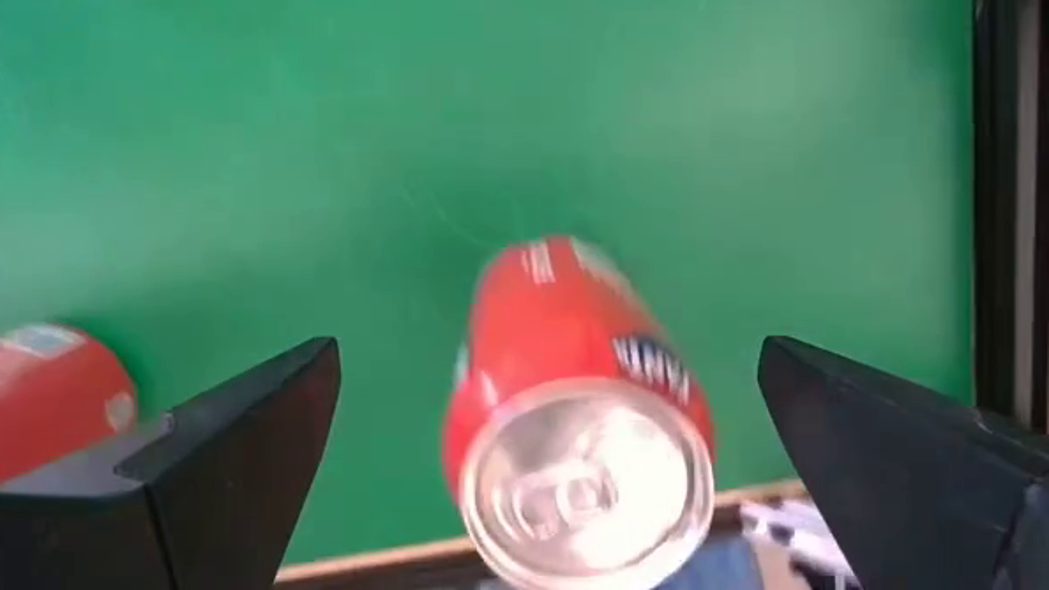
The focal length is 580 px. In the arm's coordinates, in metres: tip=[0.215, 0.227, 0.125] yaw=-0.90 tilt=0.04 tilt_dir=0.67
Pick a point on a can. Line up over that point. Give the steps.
Can: at (576, 423)
Spot straight below the gripper: (557, 326)
Gap right in the image ≈ 0.004 m
Gap up in the image ≈ -0.015 m
Image right, in the arm's axes = (cos(yaw), sin(yaw)) = (cos(-0.90), sin(-0.90)) = (0.622, -0.783)
Image up, in the arm's axes = (-sin(yaw), cos(yaw)) = (0.783, 0.622)
Move = gap right × image right + gap up × image up = 0.004 × (0.622, -0.783) + (-0.015) × (0.783, 0.622) = (-0.009, -0.012) m
New position = tip + move = (0.215, 0.227) + (-0.009, -0.012) = (0.206, 0.215) m
Distance to move = √((-0.009)² + (-0.012)²) = 0.015 m
Lined up to begin with (within 0.02 m)? 0.015 < 0.02, so yes
